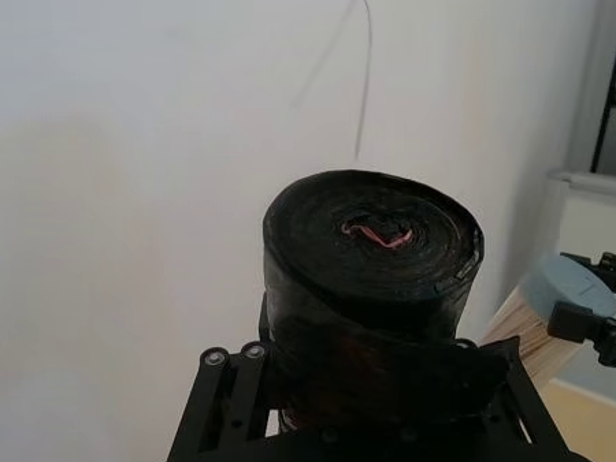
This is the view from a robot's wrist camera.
Ranking the spot at [453, 185] and the spot at [108, 339] by depth, the farther comes out as the spot at [453, 185].
The camera sees the spot at [370, 290] at a depth of 12 cm.
The depth of the spot at [557, 282] is 27 cm.
From the camera's viewpoint, the closer of the spot at [204, 189] and the spot at [319, 227] is the spot at [319, 227].
In this image, the depth of the spot at [249, 63] is roughly 30 cm.
The vector from the spot at [108, 339] to the spot at [370, 290] has a length of 18 cm.
